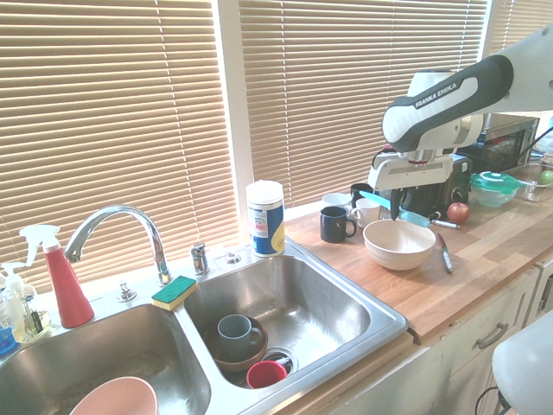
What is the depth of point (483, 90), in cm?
45.6
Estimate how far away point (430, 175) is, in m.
0.801
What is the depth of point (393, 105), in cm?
62.2
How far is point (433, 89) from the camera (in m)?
0.535
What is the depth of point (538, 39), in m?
0.416
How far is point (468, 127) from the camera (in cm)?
61.1
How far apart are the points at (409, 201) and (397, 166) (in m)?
0.117
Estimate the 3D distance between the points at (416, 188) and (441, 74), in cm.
26.6
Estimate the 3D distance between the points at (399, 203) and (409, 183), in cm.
5.8
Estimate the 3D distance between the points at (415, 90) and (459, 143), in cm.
14.1
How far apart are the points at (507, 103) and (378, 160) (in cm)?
31.5
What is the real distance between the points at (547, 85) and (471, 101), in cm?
8.4
